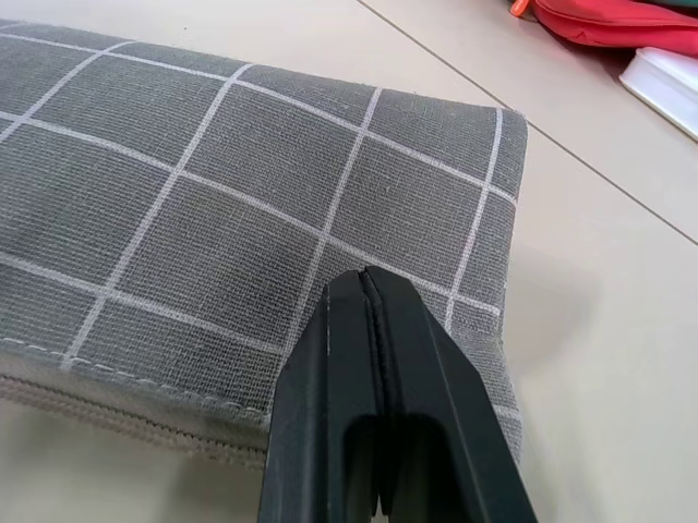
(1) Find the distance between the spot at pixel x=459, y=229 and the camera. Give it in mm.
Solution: 118 mm.
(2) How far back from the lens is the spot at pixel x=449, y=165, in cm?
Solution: 12.6 cm.
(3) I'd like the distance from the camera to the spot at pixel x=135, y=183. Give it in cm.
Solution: 9.7 cm.
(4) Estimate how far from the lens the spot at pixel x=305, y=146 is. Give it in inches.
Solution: 4.5 in.
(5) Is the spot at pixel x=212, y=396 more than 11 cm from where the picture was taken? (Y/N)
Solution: N.
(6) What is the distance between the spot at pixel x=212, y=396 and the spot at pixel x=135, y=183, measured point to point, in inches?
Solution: 2.0 in.
